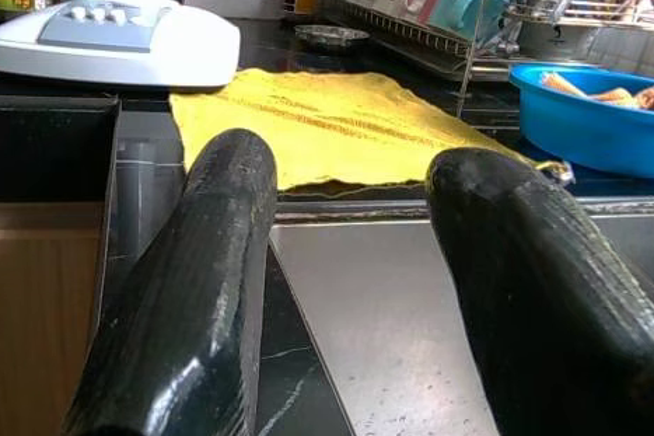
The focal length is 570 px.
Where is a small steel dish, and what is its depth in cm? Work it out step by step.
Position in the image: (331, 38)
Endpoints: (300, 39), (367, 39)
Apparent size = 367 - 300 = 67 px
Actual size ~ 9.2 cm
Depth = focal length * actual size / apparent size = 570 * 9.2 / 67 = 78.3 cm
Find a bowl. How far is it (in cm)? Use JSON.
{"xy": [642, 143], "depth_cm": 41.6}
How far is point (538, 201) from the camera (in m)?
0.072
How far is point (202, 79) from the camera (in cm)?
50.5
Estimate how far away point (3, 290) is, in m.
0.504
